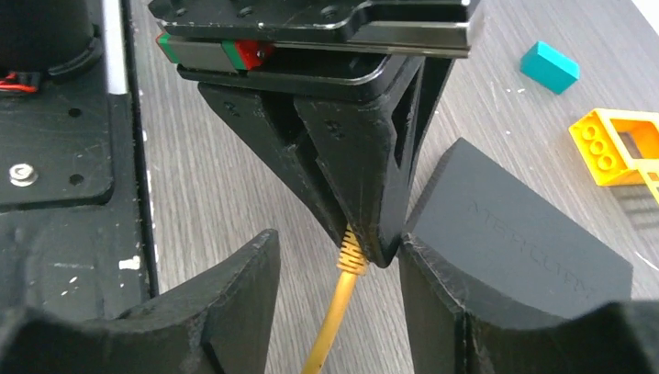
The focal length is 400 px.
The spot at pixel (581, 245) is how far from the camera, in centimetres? 26.7
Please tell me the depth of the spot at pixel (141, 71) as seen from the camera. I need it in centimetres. 24.9
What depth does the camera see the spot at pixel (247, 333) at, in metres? 0.099
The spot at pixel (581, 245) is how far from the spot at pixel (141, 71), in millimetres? 312
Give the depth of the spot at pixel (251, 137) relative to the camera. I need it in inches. 4.4
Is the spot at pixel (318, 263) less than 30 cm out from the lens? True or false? true
